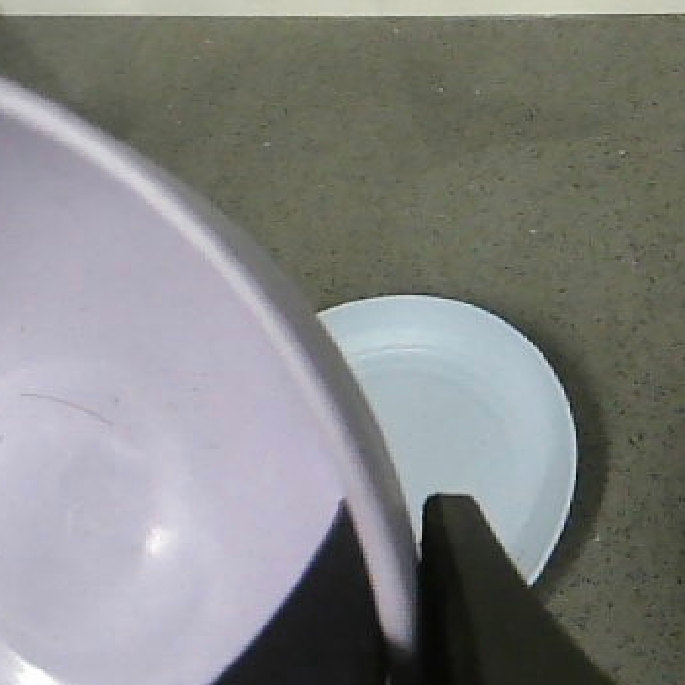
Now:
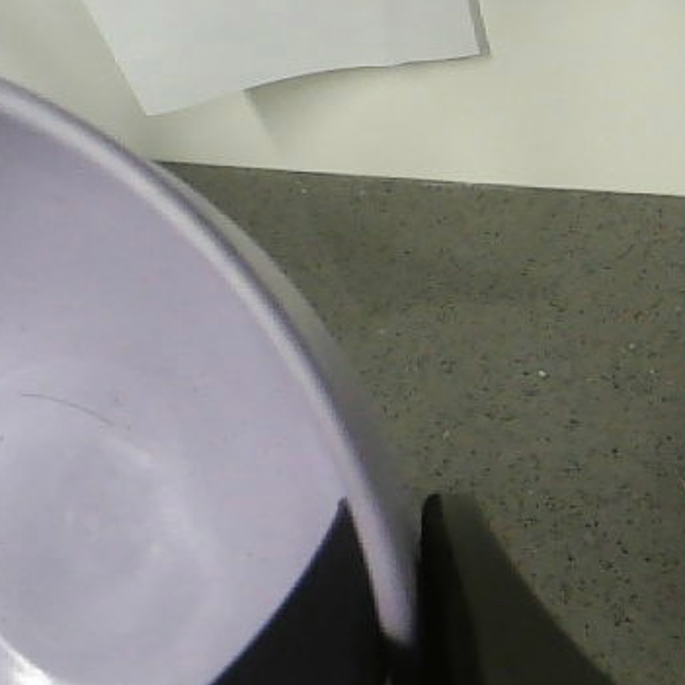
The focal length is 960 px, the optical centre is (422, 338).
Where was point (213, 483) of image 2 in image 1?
moved
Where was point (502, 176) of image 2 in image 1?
[578, 6]
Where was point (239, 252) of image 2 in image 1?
moved
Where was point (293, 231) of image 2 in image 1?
[388, 60]
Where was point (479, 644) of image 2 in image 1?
on the gripper
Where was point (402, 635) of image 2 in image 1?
on the gripper
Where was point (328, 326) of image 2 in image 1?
[425, 130]
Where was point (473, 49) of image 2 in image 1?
out of view
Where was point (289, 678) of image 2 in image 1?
on the gripper
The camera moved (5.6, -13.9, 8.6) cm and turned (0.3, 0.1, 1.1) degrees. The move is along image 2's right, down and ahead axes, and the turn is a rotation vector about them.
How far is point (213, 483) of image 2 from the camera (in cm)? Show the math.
Match in image 1: it moved, so can't triangulate
Depth ≈ 14.1 cm
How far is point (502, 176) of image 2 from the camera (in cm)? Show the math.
Match in image 1: (578, 6)
Lens distortion: small
With the camera's turn undone = (578, 6) rotated by (-0.3, -0.1, -1.1) degrees = (570, 9)
Shift in y = 9 - 176 = -167 px
Pixels from centre = 9 - 338 = -329 px
Depth = (focal length · move down - pixels from centre · move ahead) / shift = (960 · (-13.9) - (-329) · 8.6) / (-167) = (-13344 - (-2829.4)) / (-167) = -10514.6 / (-167) = 63.0 cm
